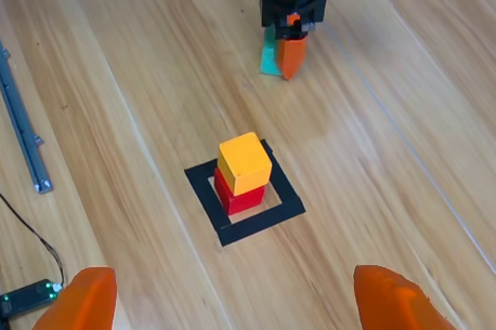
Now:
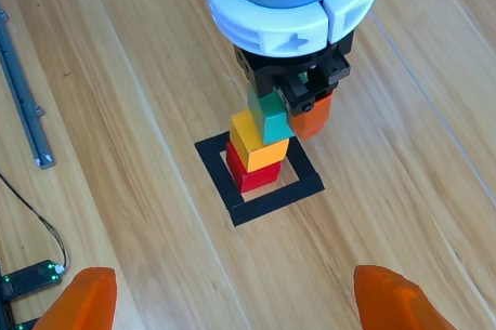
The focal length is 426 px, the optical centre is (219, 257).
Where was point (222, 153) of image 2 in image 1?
[210, 178]
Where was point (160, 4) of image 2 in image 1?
[152, 44]
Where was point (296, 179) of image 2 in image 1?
[279, 202]
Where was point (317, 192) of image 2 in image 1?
[299, 214]
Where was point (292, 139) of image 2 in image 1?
[275, 165]
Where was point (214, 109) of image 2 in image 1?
[203, 139]
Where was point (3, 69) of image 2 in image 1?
[5, 102]
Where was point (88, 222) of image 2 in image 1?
[84, 243]
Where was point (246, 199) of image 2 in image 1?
[233, 221]
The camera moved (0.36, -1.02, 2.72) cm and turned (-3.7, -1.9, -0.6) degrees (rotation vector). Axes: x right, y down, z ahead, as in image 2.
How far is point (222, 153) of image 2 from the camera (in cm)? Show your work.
In image 1: (210, 178)
Lens distortion: small
With the camera's turn undone = (210, 178) rotated by (3.7, 1.9, 0.6) degrees = (225, 149)
Disparity in y = 149 - 153 = -4 px, too small to triangulate
Estimated depth ≈ 44.8 cm
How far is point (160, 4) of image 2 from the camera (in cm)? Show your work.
In image 1: (152, 44)
Lens distortion: small
With the camera's turn undone = (152, 44) rotated by (3.7, 1.9, 0.6) degrees = (167, 9)
Disparity in x = 167 - 160 = 7 px, too small to triangulate
Estimated depth ≈ 49.6 cm
